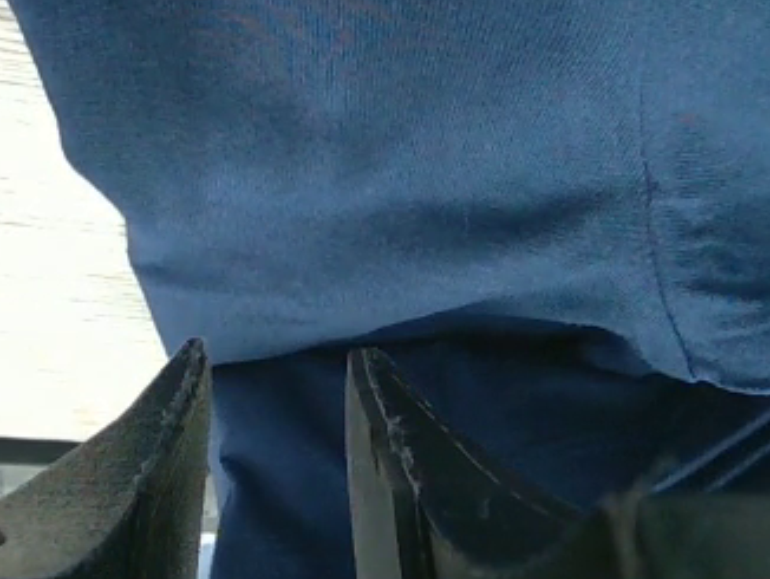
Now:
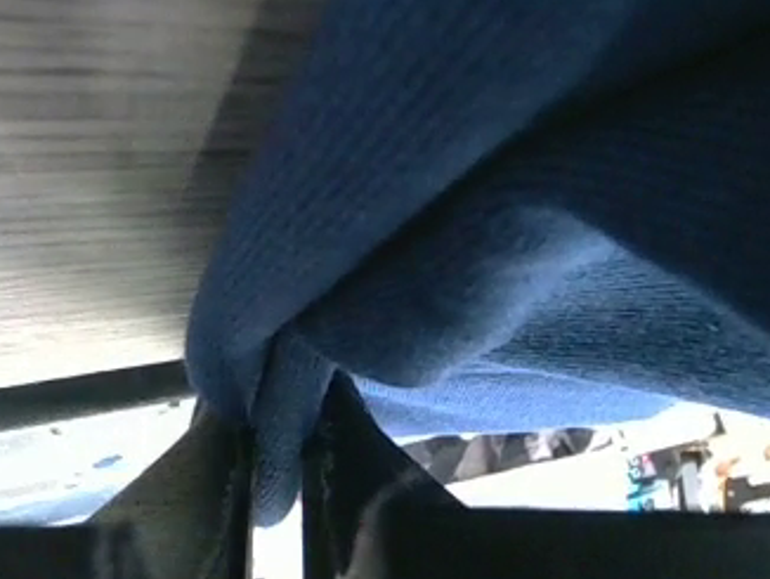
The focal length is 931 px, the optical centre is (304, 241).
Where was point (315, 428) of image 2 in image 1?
on the gripper
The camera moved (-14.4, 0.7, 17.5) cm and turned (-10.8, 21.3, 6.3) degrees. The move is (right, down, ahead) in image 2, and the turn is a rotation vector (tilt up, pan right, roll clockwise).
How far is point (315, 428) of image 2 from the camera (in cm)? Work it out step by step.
Match in image 1: it moves with the camera, so can't triangulate
Depth ≈ 10.9 cm
